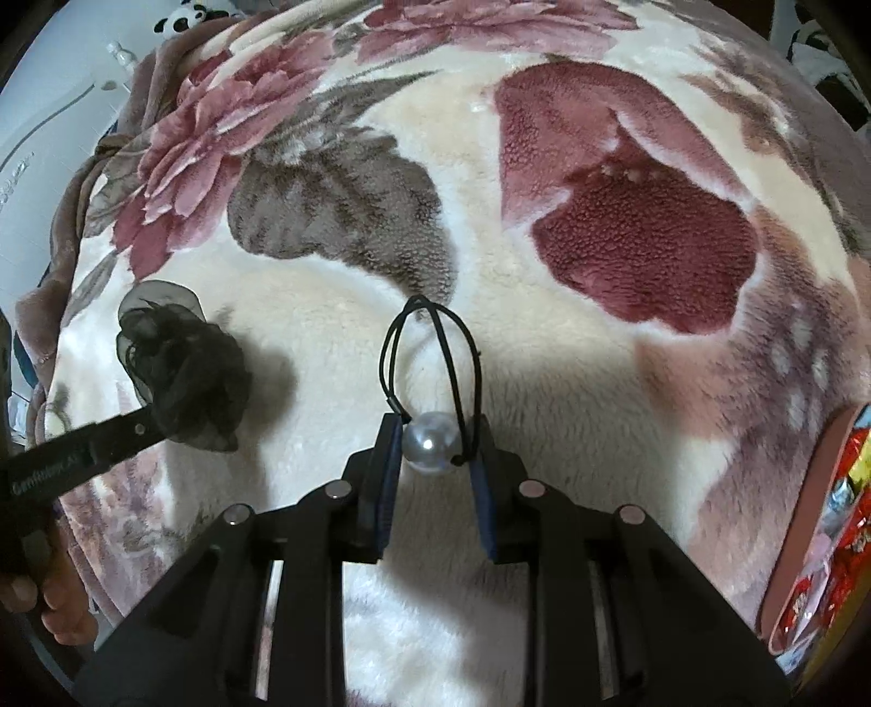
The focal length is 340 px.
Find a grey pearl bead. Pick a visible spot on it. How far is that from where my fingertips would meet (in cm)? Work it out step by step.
Where the fingertips would meet: at (433, 439), depth ≈ 12.9 cm
Grey pearl bead: at (430, 438), depth ≈ 11.0 cm
Ahead = object depth - fingertip depth = 11.0 - 12.9 = -1.9 cm
Right of the fingertips ≈ -0.1 cm
Down from the fingertips ≈ -0.6 cm
Straight-line distance = √(ahead² + right² + down²) = √((-1.9)² + (-0.1)² + (-0.6)²) = 2.0 cm
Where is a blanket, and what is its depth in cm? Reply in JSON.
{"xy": [639, 209], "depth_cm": 14.1}
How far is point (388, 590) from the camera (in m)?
0.124
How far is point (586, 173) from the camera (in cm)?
15.6
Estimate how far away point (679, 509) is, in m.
0.089
